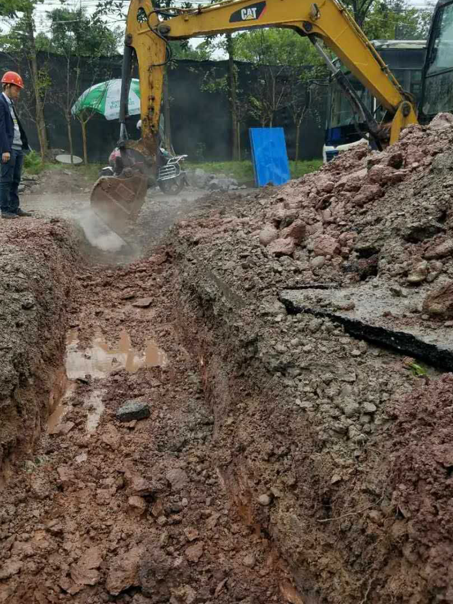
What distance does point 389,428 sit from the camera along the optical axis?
2.48 metres

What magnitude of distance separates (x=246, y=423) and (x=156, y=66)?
18.7ft

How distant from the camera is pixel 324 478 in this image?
8.15 ft

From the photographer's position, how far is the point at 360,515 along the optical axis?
88.0 inches

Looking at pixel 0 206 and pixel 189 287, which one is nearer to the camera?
pixel 189 287

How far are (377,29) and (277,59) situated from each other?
10.7 ft

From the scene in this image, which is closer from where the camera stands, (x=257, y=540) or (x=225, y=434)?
(x=257, y=540)

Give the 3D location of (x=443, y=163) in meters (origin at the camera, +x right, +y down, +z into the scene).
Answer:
(1.97, -1.25, 4.84)

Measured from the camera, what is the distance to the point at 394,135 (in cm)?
753

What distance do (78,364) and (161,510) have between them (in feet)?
7.30

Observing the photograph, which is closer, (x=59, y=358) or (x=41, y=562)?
(x=41, y=562)

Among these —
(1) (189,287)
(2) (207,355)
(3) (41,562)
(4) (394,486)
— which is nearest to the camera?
(4) (394,486)

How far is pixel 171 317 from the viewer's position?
18.9 ft

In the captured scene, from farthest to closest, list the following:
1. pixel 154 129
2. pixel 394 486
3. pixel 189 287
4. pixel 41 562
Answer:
pixel 154 129 > pixel 189 287 > pixel 41 562 > pixel 394 486

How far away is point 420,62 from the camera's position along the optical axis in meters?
13.4

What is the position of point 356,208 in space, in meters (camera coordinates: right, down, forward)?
(1.26, -0.91, 5.21)

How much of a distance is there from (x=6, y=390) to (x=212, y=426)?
1.41 metres

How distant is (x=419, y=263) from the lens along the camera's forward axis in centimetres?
394

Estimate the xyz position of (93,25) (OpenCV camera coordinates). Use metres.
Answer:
(-3.96, -8.22, 16.27)

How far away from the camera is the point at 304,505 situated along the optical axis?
2563mm

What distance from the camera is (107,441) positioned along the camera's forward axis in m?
3.79

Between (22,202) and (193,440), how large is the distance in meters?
9.58

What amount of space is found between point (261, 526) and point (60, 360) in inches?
106
